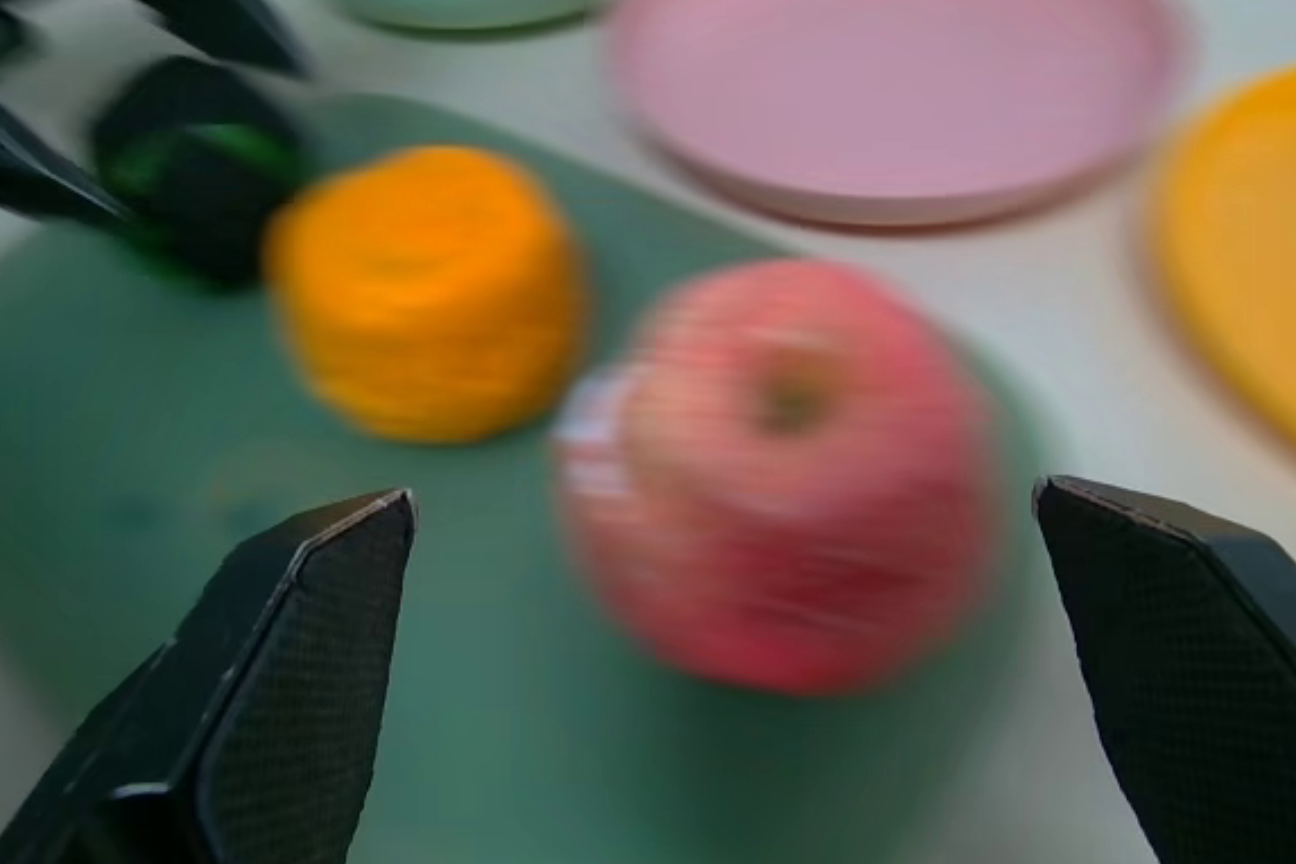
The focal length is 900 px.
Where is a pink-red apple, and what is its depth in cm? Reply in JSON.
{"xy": [779, 469], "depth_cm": 14.2}
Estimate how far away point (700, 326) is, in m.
0.16
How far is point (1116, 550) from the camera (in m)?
0.09
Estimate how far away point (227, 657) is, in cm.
6.2
